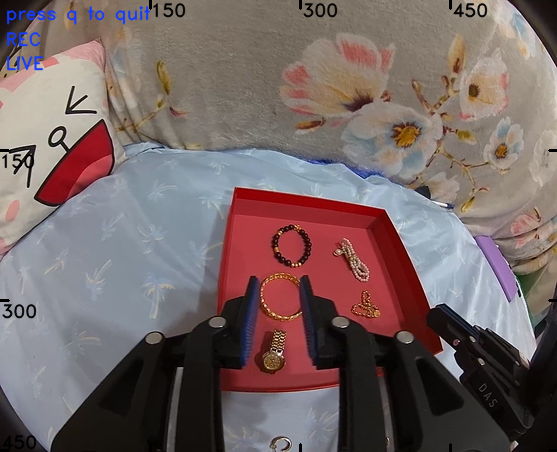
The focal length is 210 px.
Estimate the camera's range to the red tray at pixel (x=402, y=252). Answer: 10.7 in
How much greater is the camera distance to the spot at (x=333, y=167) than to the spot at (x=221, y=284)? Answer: 9.0 in
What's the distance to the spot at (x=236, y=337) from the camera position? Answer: 2.7 in
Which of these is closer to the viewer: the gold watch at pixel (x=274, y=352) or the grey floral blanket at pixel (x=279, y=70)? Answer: the gold watch
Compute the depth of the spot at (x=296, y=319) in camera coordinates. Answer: 8.6 in
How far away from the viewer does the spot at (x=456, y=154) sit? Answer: 13.9 in
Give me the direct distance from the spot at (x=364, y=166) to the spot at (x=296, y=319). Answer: 14.2 in
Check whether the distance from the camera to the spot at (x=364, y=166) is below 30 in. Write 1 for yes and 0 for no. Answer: 1
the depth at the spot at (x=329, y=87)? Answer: 11.8 in
